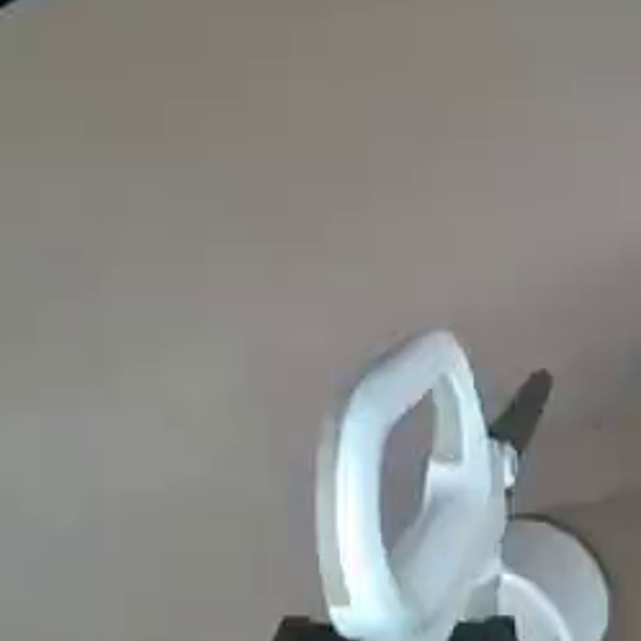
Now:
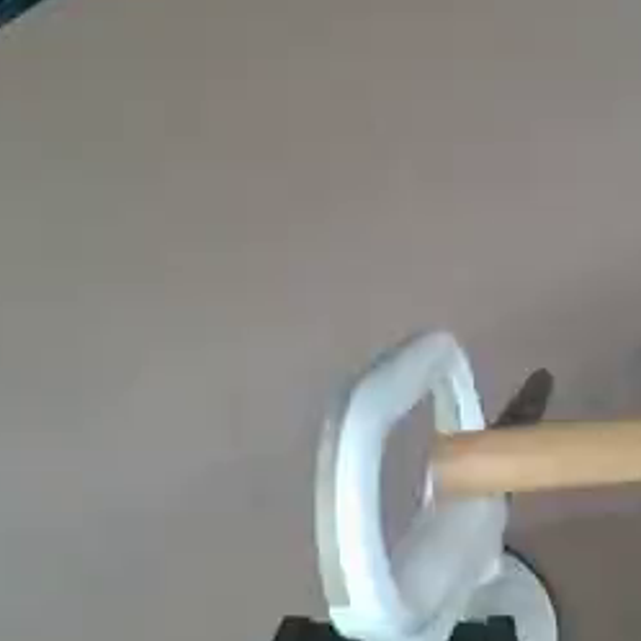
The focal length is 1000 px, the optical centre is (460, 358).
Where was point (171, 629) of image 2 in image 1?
[198, 614]
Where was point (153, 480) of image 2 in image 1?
[181, 462]
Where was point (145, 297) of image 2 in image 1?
[175, 274]
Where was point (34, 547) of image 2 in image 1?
[50, 533]
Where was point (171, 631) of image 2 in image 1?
[198, 617]
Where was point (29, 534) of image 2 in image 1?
[45, 520]
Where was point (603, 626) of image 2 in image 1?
out of view
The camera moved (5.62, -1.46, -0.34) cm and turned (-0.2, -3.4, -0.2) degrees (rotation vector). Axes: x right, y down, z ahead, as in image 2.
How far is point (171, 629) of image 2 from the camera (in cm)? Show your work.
In image 1: (198, 614)
Lens distortion: small
Without the rotation = (198, 614) rotated by (0.2, 3.4, 0.2) degrees = (260, 606)
Parallax in x = 260 - 171 = 89 px
Pixels from centre = 260 - 460 = -200 px
Depth = (focal length * move right - pixels from centre * move ahead) / parallax = (1000 * 5.62 - (-200) * (-0.34)) / 89 = (5620 - 68) / 89 = 5552 / 89 = 62.4 cm
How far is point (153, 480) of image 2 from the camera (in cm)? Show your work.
In image 1: (181, 462)
Lens distortion: small
Without the rotation = (181, 462) rotated by (0.2, 3.4, 0.2) degrees = (244, 456)
Parallax in x = 244 - 153 = 91 px
Pixels from centre = 244 - 460 = -216 px
Depth = (focal length * move right - pixels from centre * move ahead) / parallax = (1000 * 5.62 - (-216) * (-0.34)) / 91 = (5620 - 73.44) / 91 = 5546.56 / 91 = 61.0 cm
